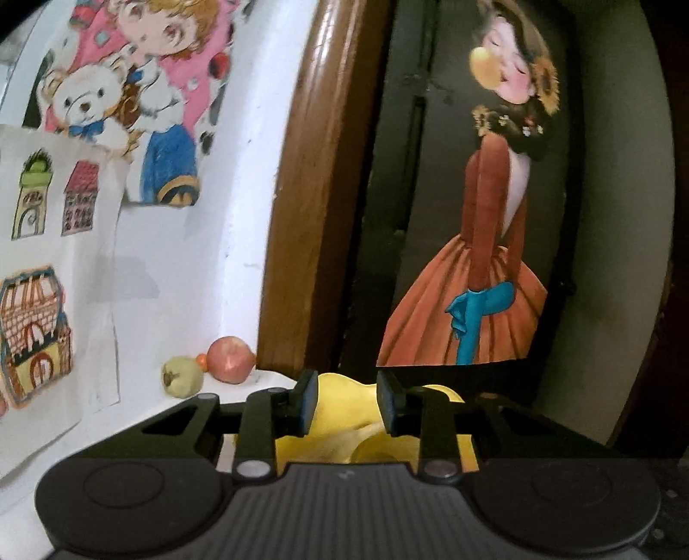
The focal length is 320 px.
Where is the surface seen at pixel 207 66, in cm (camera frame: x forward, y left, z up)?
(27.8, 16.5, 27.6)

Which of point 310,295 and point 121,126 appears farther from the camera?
point 310,295

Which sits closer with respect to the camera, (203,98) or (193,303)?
(203,98)

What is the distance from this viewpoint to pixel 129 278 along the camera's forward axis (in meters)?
0.270

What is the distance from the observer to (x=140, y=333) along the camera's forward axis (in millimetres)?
299

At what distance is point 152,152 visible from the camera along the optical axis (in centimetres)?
25.5

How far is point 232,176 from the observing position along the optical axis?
0.417 m

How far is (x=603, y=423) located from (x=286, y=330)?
107.0cm

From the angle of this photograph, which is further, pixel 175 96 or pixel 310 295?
pixel 310 295

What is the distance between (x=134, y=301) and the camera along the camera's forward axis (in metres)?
0.282

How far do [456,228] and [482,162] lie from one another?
0.620 feet

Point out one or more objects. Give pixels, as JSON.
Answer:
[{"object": "banana", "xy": [340, 440]}, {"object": "white worktop", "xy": [142, 414]}]

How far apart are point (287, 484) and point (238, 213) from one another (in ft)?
1.458

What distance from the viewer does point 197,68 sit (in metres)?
0.265

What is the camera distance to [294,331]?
0.461 m

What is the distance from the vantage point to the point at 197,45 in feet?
0.807

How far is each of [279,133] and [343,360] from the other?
1.608ft

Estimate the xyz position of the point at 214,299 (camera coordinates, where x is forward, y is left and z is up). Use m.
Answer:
(0.445, 0.196, -0.002)
